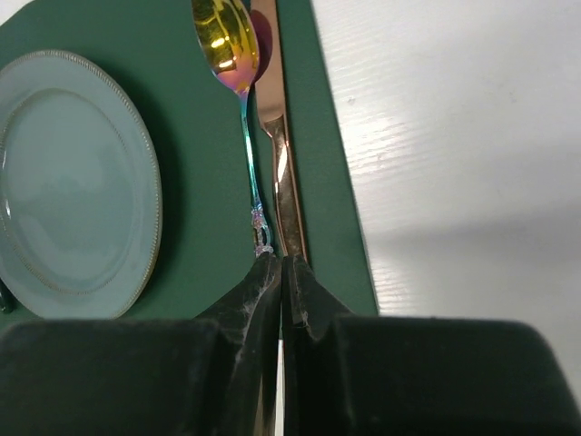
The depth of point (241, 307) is 8.5 centimeters.
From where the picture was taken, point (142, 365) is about 3.1 centimeters away.
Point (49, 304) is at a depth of 30.7 centimeters.
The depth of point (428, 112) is 19.5 centimeters.
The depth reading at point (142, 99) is 26.4 centimeters.
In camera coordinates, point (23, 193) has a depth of 31.6 centimeters.
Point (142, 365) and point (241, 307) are 5.5 centimeters apart.
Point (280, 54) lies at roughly 21.7 centimeters from the camera.
